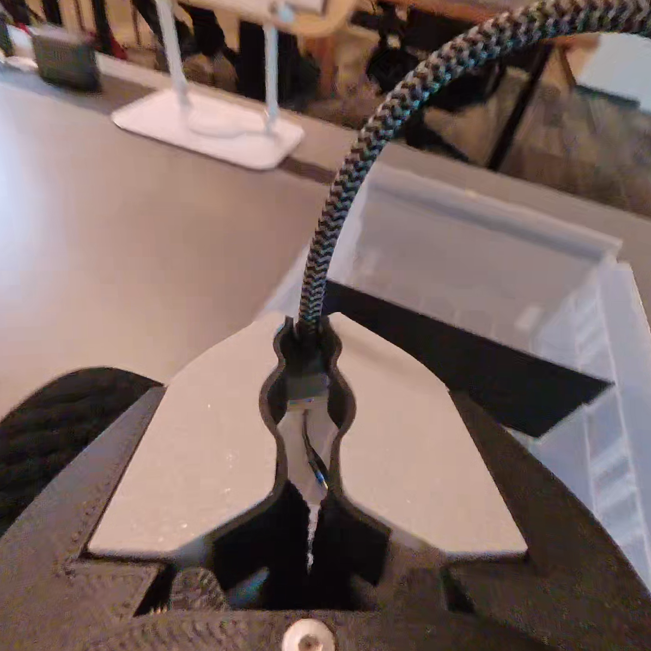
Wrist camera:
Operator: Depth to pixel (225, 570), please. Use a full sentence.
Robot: In this image, the depth of pixel (225, 570) is roughly 6.7 cm.
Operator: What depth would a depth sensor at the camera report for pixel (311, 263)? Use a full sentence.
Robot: As far as I can tell, pixel (311, 263) is 11.4 cm from the camera.
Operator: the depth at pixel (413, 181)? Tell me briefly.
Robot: The distance between the lens and pixel (413, 181) is 37.7 cm.
